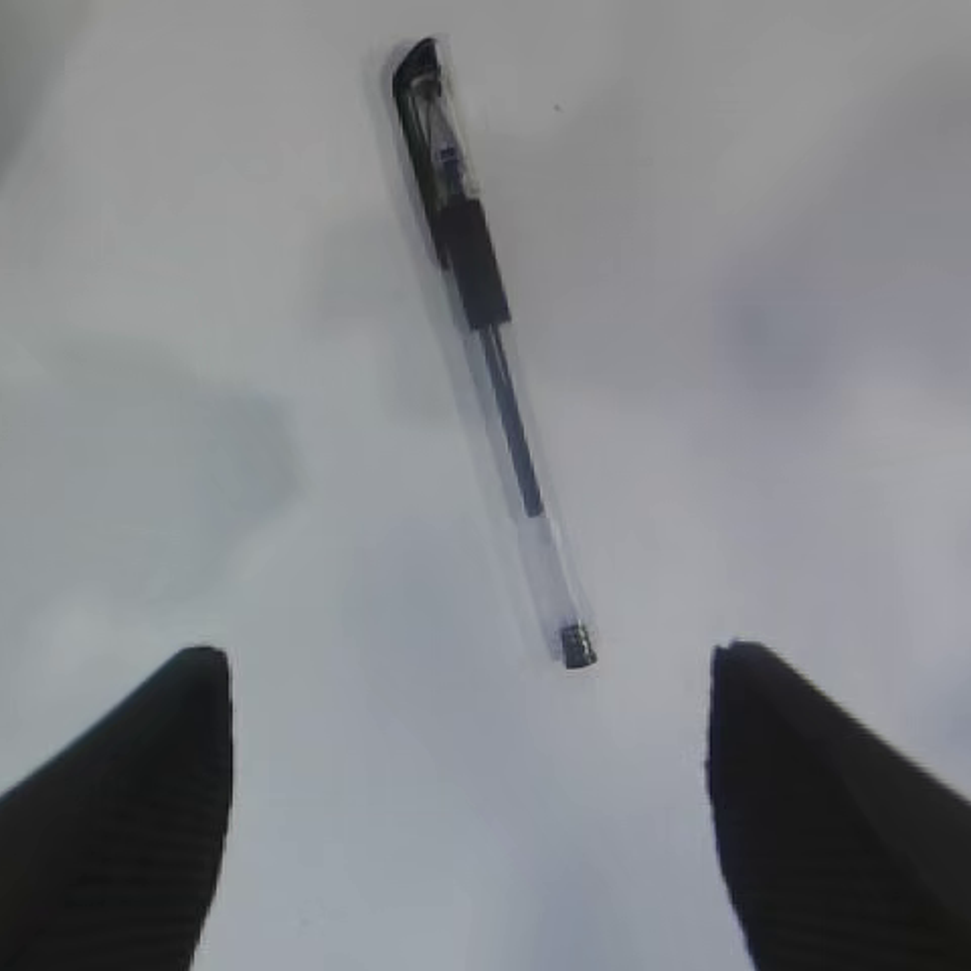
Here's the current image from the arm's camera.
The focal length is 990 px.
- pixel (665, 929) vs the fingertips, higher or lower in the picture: lower
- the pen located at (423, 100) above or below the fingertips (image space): above
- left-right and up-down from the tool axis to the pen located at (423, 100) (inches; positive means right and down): -0.4, -2.6
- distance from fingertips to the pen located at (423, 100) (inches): 6.3
